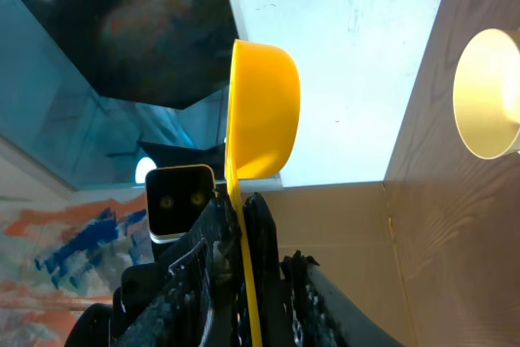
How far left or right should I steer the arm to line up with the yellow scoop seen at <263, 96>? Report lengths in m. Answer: Right: 0.011 meters.
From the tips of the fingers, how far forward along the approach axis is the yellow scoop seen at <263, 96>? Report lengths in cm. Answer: 4.8 centimeters.
